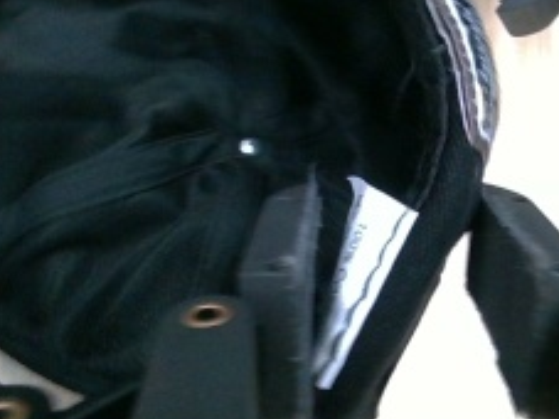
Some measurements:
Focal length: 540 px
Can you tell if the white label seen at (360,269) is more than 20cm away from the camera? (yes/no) no
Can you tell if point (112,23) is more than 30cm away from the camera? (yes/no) no
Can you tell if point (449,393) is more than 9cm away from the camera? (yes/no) yes
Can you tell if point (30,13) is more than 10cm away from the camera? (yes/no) yes
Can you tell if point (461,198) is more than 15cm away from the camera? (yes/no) no
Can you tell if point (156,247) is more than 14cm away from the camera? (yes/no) yes
